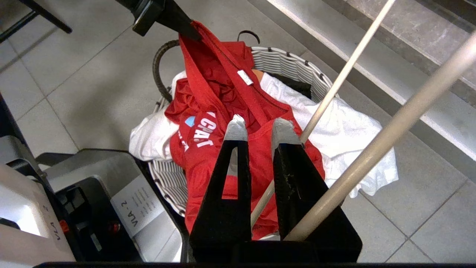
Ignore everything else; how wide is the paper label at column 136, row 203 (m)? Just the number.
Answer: 0.098
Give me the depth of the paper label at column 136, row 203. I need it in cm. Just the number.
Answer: 52.8
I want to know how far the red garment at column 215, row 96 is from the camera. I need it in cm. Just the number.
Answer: 39.8
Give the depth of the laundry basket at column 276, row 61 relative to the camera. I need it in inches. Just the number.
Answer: 19.2
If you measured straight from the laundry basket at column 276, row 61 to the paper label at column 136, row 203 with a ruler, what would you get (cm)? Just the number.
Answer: 42.3
